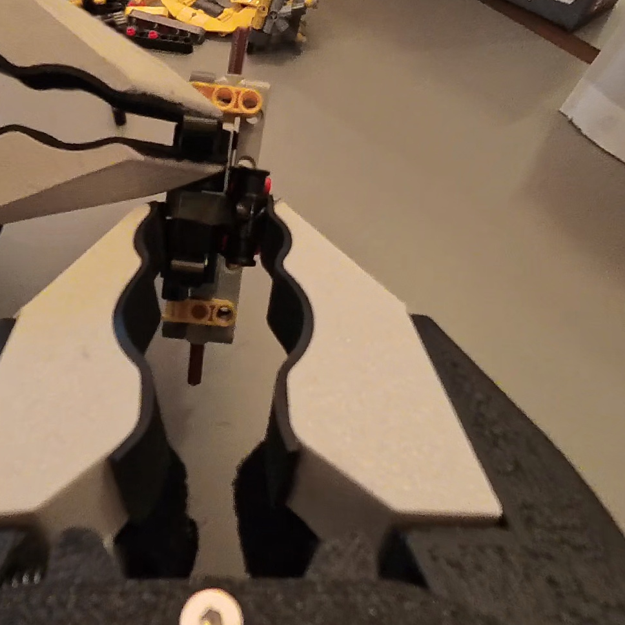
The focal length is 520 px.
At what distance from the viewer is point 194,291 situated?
0.476 feet

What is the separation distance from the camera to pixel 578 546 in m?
0.07

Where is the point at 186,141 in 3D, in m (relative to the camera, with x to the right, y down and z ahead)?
(-0.032, -0.042, 0.118)

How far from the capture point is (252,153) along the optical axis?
14.5cm

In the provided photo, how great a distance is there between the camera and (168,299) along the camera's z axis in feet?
0.47

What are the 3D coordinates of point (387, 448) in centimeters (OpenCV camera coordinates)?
(0.9, 1.8, 7.6)

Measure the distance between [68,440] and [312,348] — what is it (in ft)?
0.13

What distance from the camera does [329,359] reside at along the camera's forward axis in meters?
0.09

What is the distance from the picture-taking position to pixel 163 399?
217 mm

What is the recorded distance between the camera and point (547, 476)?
0.08m

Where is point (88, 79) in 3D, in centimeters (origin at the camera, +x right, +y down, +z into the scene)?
(-5.3, -5.4, 10.8)

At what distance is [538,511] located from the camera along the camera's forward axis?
0.07 metres

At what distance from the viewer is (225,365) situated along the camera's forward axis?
230 mm
